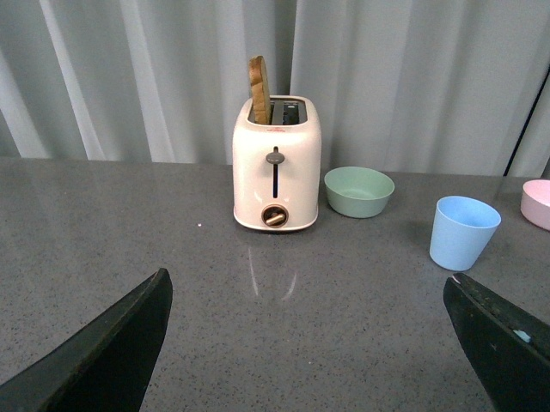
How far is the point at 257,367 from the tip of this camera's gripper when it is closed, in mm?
276

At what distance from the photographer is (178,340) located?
36.8 cm

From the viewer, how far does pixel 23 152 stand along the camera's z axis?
2.559 feet

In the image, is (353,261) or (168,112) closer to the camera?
(353,261)

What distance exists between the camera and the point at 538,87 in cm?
64.0

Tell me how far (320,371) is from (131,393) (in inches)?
11.62

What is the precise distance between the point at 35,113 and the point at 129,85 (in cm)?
22.5

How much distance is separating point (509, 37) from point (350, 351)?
23.86 inches

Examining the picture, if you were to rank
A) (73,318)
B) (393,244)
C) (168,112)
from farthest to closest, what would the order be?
(168,112) → (393,244) → (73,318)

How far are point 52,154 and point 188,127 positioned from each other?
0.339 meters

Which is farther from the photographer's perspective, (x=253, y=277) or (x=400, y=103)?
(x=400, y=103)

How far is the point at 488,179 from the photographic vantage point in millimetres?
721

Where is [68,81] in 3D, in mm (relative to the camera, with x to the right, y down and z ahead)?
(-401, -253, 661)

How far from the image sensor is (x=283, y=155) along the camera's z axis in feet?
1.457

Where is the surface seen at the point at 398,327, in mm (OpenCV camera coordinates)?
(140, 132, 386)

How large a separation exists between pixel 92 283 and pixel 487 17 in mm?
751

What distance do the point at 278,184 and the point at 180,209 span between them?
21.6 centimetres

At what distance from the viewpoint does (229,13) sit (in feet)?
1.889

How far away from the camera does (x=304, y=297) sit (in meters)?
0.424

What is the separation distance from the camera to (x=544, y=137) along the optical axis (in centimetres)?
68.7

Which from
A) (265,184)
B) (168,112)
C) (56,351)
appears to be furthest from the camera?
(168,112)

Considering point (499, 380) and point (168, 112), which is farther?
point (168, 112)

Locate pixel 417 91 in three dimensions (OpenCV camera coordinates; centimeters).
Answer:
(27.5, -23.1, 65.9)

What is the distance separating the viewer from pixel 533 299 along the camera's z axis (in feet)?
1.407

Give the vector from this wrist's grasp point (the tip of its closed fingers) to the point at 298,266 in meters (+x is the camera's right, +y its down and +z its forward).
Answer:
(0.024, 0.056, 0.372)

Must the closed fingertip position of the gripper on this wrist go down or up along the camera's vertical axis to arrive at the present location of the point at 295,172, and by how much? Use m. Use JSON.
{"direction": "up", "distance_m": 0.073}

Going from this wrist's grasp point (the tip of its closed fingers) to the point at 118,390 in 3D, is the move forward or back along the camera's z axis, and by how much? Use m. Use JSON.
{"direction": "back", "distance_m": 0.028}
